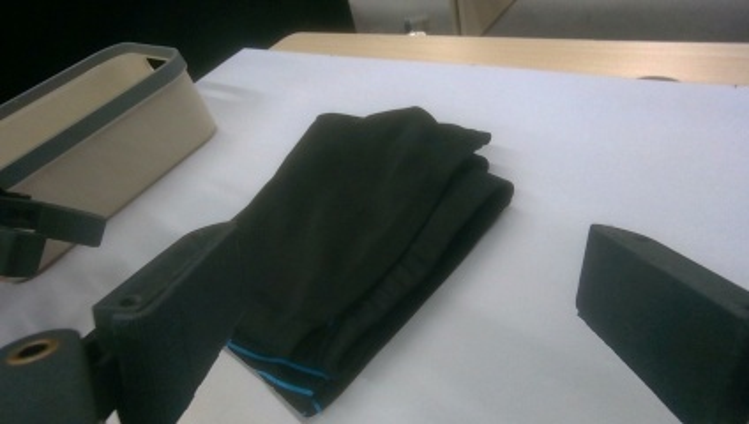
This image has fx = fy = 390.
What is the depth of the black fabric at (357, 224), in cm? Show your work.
Physical size ≈ 19.8 cm
Edge pixels: (240, 357), (445, 126)
Size in pixels = √((445 − 240)² + (357 − 126)²) = 309 px
Depth = focal length × physical size / size in pixels = 390 × 19.8 / 309 = 25.0 cm
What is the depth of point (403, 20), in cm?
226.6
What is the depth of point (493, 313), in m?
0.208
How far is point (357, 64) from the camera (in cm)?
46.1
